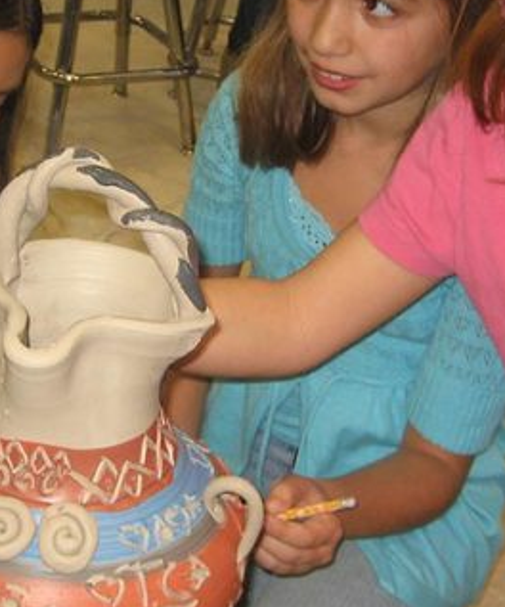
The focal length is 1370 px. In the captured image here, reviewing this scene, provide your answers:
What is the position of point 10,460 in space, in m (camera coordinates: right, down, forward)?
(-0.15, 0.10, 0.84)

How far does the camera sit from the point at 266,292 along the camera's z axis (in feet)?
4.03

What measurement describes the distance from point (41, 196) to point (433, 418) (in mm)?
580

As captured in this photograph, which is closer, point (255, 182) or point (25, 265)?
point (25, 265)

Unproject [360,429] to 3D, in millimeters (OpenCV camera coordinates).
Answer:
(110, 129, 1413)

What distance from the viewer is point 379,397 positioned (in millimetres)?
1428

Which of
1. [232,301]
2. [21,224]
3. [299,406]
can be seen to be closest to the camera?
[21,224]

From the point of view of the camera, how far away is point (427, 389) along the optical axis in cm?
133

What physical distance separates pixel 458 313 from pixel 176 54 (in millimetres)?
1739

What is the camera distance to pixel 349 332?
1256mm

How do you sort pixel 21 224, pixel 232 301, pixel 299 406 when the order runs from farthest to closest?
pixel 299 406, pixel 232 301, pixel 21 224

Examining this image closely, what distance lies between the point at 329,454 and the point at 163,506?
57 centimetres

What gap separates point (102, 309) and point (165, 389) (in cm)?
56

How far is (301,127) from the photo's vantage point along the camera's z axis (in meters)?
1.44

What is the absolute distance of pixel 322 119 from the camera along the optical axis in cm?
144

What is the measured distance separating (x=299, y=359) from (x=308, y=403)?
194mm

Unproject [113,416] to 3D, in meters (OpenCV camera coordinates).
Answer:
(-0.09, 0.07, 0.84)

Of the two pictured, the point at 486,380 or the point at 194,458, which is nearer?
the point at 194,458

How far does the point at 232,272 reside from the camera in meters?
1.58

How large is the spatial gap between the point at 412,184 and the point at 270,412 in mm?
357

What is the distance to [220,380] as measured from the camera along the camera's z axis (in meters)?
1.54

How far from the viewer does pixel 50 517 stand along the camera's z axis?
2.71ft

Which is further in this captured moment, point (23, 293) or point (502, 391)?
point (502, 391)
